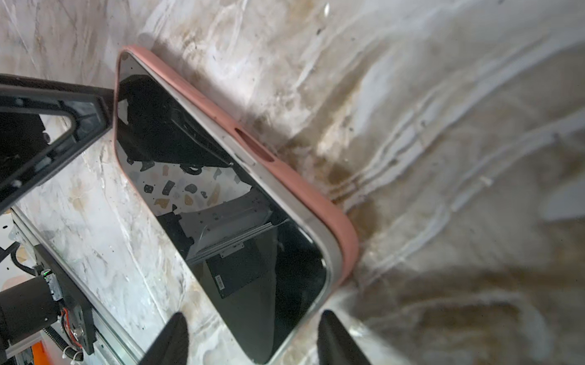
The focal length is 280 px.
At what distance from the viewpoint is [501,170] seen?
74mm

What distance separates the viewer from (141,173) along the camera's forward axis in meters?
0.141

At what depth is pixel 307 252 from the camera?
0.086 meters

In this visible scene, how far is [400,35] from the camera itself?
78mm

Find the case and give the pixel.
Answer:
(295, 175)

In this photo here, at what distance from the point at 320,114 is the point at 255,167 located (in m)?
0.027

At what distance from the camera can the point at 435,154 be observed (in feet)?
0.265

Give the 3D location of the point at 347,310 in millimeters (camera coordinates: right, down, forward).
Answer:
(19, 43, 107)

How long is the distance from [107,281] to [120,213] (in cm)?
9.3

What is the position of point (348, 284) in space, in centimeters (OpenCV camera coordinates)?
(1.9, 3.4, 10.5)

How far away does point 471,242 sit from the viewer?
82mm

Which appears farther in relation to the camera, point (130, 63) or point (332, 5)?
point (130, 63)

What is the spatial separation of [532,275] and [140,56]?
16.0 cm

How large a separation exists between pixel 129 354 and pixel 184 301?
0.484ft

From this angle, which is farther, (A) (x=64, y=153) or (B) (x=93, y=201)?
(B) (x=93, y=201)

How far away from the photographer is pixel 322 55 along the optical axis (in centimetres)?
9.0

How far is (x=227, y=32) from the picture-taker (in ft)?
0.354

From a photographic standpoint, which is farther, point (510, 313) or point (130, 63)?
point (130, 63)
